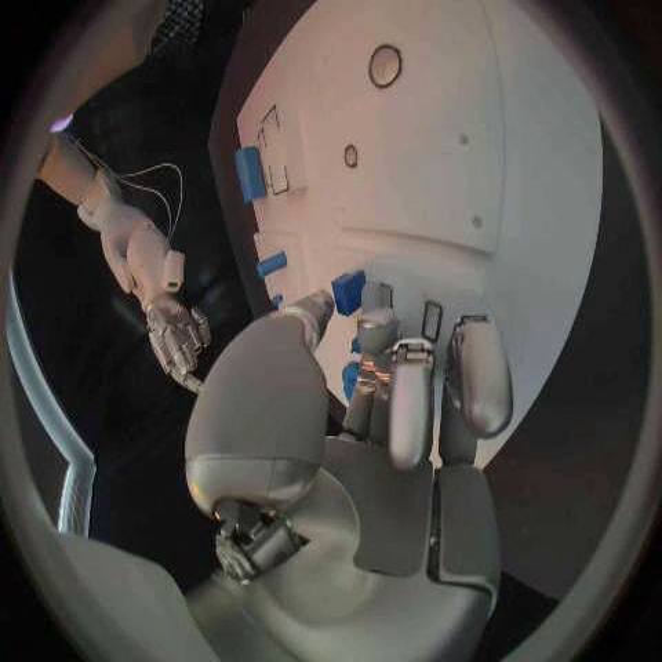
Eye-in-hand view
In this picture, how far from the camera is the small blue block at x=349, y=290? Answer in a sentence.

Its depth is about 12.9 cm.

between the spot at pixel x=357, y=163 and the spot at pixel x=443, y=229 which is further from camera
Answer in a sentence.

The spot at pixel x=357, y=163, it's more distant.

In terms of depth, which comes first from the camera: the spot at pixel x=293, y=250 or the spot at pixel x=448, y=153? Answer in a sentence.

Pretty sure it's the spot at pixel x=448, y=153.

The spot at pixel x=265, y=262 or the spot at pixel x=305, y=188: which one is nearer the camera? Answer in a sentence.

The spot at pixel x=305, y=188 is closest.

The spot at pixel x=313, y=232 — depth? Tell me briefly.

Estimated at 16.9 cm.

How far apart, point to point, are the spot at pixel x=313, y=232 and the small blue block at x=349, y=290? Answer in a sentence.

My estimate is 7.3 cm.

